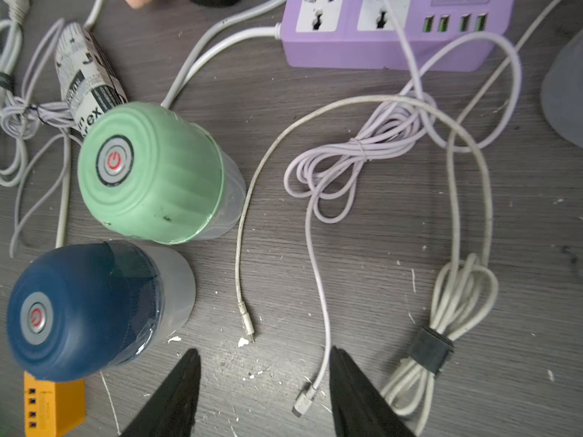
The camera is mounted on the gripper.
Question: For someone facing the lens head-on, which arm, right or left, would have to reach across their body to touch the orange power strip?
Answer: left

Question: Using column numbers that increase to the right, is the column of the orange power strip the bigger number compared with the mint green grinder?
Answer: no

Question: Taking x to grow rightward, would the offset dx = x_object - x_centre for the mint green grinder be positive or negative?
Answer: negative

